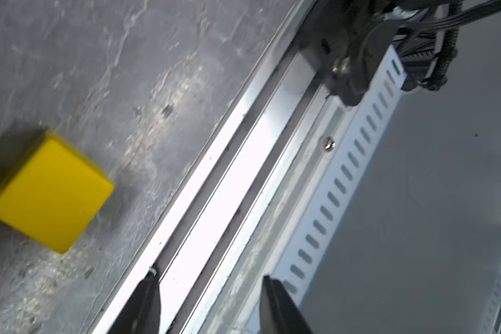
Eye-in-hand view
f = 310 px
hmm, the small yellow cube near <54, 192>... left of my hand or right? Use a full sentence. Relative to the gripper, the small yellow cube near <54, 192> is on the left.
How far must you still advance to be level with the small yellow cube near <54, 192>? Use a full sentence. The remaining forward travel before the fingers are even with the small yellow cube near <54, 192> is 22 millimetres.
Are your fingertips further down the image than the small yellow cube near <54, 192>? Yes.
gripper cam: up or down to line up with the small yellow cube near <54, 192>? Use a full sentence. To be aimed dead at the small yellow cube near <54, 192>, I should move in my camera view up.
